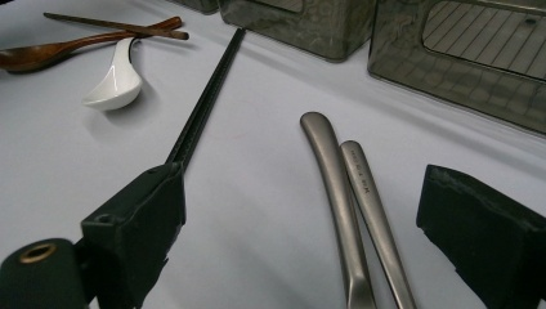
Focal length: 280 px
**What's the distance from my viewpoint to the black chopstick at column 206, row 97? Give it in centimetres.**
21.0 cm, roughly.

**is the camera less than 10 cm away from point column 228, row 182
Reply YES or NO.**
NO

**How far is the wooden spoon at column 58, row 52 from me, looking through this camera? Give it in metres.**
Somewhere near 0.271 m.

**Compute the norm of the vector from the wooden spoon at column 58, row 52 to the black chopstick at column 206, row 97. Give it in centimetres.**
Just about 18.0 cm.

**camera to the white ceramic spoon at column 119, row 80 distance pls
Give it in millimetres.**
225 mm.

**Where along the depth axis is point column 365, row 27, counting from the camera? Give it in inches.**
8.6 in.

